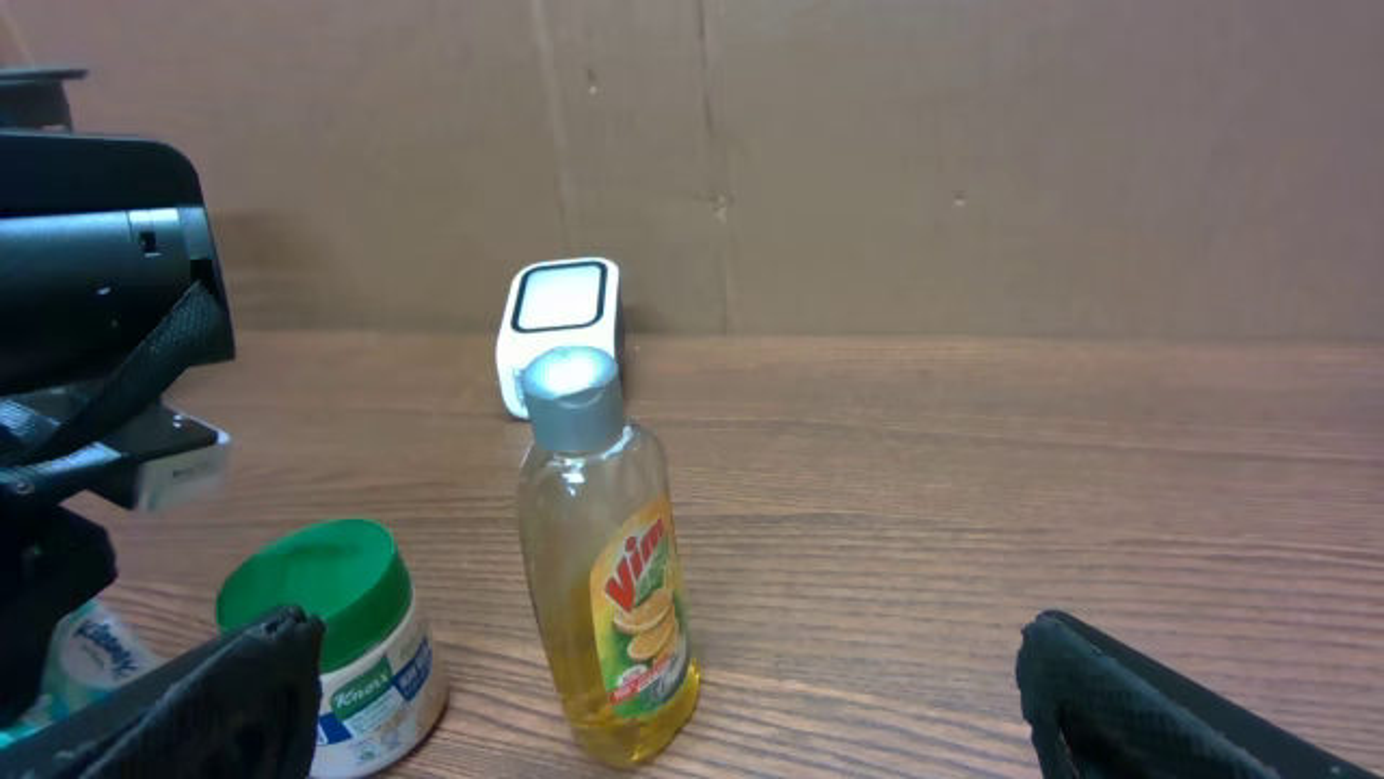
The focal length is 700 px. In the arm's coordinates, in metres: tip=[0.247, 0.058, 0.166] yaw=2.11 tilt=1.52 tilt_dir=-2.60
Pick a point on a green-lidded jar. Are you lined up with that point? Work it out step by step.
Green-lidded jar: at (334, 572)
Where the gripper would land if it went straight down: below the image
Gap right in the image ≈ -0.141 m
Gap up in the image ≈ 0.127 m
Image right, in the arm's axes = (cos(yaw), sin(yaw)) = (cos(2.11), sin(2.11)) = (-0.513, 0.858)
Image up, in the arm's axes = (-sin(yaw), cos(yaw)) = (-0.858, -0.513)
Move = gap right · image right + gap up · image up = -0.141 · (-0.513, 0.858) + 0.127 · (-0.858, -0.513) = (-0.037, -0.186) m
Target = tip + move = (0.247, 0.058) + (-0.037, -0.186) = (0.210, -0.128) m
Length of the move = √((-0.037)² + (-0.186)²) = 0.190 m
Lined up (within 0.02 m)? 0.190 ≥ 0.02, so no
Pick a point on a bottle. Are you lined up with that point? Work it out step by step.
Bottle: at (602, 565)
Where the gripper would land if it went straight down: below the image
Gap right in the image ≈ -0.036 m
Gap up in the image ≈ 0.107 m
Image right, in the arm's axes = (cos(yaw), sin(yaw)) = (cos(2.11), sin(2.11)) = (-0.513, 0.858)
Image up, in the arm's axes = (-sin(yaw), cos(yaw)) = (-0.858, -0.513)
Move = gap right · image right + gap up · image up = -0.036 · (-0.513, 0.858) + 0.107 · (-0.858, -0.513) = (-0.073, -0.086) m
Target = tip + move = (0.247, 0.058) + (-0.073, -0.086) = (0.174, -0.028) m
Length of the move = √((-0.073)² + (-0.086)²) = 0.113 m
Lined up (within 0.02 m)? 0.113 ≥ 0.02, so no
